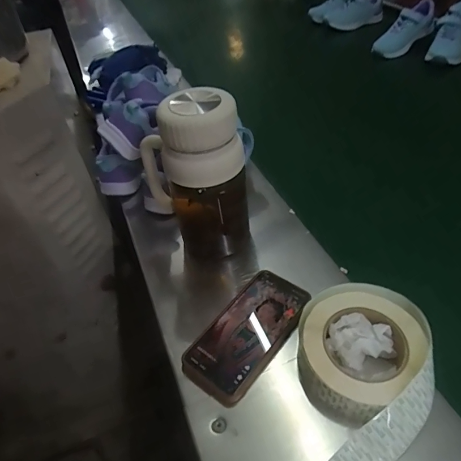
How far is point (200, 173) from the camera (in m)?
0.447
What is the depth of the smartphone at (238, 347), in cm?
43.2
